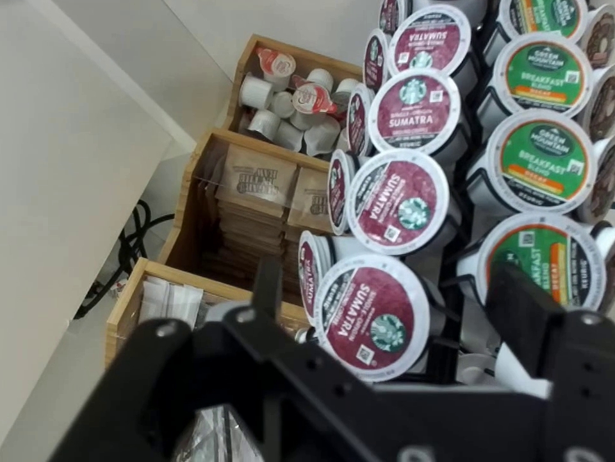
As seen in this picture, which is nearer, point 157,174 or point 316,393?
point 316,393

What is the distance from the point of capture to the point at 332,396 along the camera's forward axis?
8.4 cm

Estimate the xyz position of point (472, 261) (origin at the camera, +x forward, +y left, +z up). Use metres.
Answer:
(0.192, -0.067, -0.012)

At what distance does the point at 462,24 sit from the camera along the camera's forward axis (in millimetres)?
220

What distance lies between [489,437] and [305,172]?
34.6 centimetres

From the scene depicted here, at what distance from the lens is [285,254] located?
47.0 centimetres

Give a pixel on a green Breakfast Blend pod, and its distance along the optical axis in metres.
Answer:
[537,256], 0.189 metres

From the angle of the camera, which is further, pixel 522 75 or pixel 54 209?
pixel 54 209

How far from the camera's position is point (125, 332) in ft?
1.109

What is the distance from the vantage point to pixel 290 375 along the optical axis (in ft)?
0.294

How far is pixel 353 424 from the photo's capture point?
0.075m

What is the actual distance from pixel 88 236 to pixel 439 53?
328 millimetres

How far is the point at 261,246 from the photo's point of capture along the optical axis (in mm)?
466

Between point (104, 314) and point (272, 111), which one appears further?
point (104, 314)

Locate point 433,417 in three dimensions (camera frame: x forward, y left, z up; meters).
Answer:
(0.088, -0.023, -0.035)

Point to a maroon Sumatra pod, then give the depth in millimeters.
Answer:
(373, 318), 189 millimeters

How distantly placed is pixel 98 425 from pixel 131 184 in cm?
39.9

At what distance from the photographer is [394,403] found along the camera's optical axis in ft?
0.283

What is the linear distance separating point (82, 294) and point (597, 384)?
1.312ft
